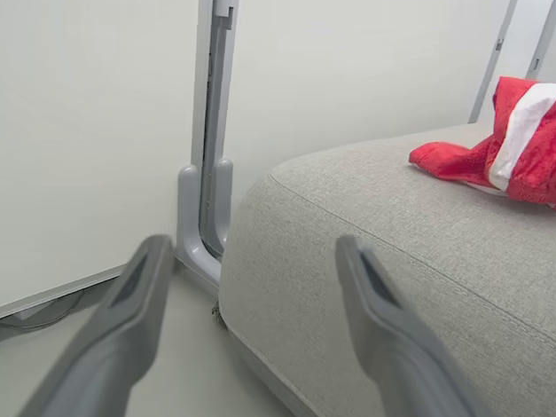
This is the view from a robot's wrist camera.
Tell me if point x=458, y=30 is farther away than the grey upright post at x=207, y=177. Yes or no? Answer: yes
